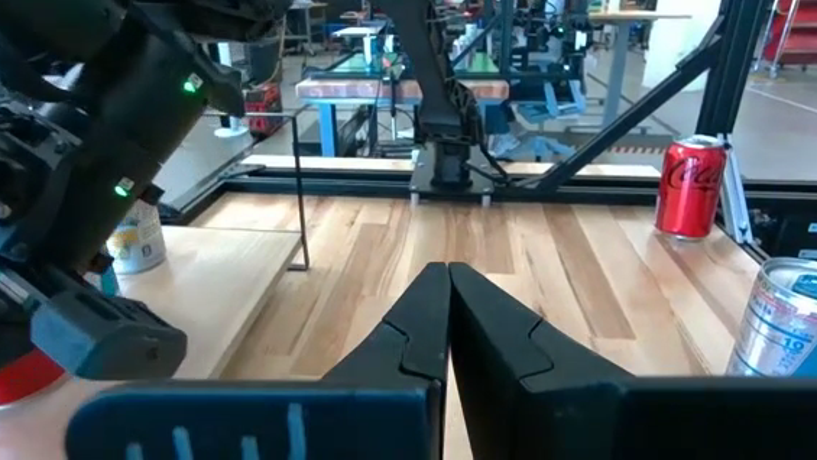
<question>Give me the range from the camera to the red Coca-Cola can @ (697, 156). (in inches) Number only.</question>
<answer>21.7</answer>
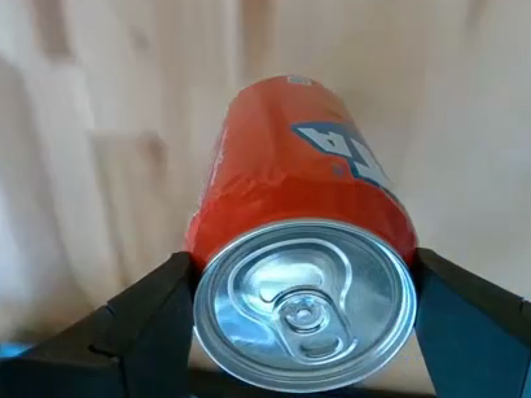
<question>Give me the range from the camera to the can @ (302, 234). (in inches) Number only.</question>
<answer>3.7</answer>
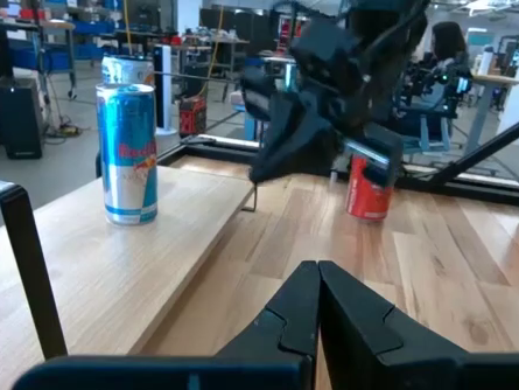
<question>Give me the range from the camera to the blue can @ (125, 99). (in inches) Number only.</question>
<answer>13.9</answer>
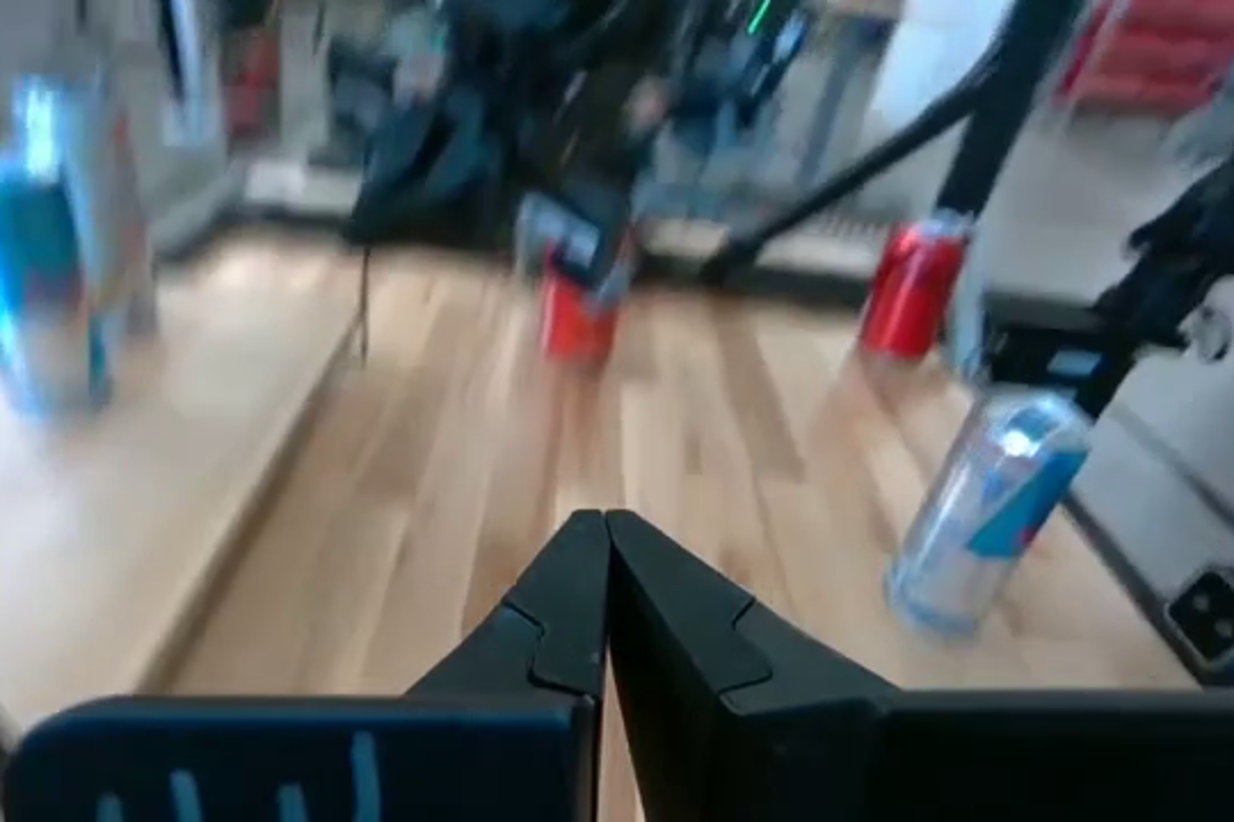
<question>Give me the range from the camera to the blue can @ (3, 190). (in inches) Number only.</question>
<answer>13.4</answer>
